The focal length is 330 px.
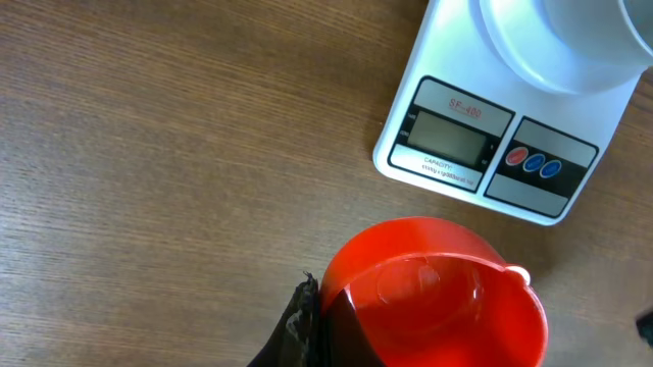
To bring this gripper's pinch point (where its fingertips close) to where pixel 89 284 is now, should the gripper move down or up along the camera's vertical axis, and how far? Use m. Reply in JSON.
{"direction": "down", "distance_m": 0.026}

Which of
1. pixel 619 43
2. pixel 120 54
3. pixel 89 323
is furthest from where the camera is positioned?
pixel 89 323

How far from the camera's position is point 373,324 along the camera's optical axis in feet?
0.32

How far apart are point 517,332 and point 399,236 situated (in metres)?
0.04

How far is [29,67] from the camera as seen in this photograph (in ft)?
0.54

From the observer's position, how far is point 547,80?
18.8cm

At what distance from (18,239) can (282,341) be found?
20.0 cm

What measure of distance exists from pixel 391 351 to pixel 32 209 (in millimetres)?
201

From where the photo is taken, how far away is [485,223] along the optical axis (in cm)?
24.2

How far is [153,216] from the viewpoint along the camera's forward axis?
193 mm

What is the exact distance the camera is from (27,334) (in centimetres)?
19.3

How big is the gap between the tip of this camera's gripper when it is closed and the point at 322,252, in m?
0.12

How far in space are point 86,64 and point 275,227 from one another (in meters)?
0.14

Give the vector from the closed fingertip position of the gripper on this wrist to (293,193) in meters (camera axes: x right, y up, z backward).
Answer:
(-0.020, 0.028, -0.112)

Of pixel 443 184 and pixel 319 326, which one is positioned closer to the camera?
pixel 319 326

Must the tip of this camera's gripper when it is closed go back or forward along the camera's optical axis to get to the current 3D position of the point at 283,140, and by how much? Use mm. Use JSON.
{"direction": "forward", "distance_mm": 104}

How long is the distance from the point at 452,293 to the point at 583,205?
0.23 metres

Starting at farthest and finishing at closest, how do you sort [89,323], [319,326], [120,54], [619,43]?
[89,323]
[120,54]
[619,43]
[319,326]

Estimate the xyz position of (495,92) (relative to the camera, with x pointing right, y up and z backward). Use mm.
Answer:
(100, 55, -196)

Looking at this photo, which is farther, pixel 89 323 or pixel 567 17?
pixel 89 323

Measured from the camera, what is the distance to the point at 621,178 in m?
0.26

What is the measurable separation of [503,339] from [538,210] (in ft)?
0.59

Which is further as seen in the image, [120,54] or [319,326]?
[120,54]

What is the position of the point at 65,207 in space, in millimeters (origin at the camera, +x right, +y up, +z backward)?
(-145, -13, -182)

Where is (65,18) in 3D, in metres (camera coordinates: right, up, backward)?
(-0.131, 0.083, -0.164)

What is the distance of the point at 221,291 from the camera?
211mm

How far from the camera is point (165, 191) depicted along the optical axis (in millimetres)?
191
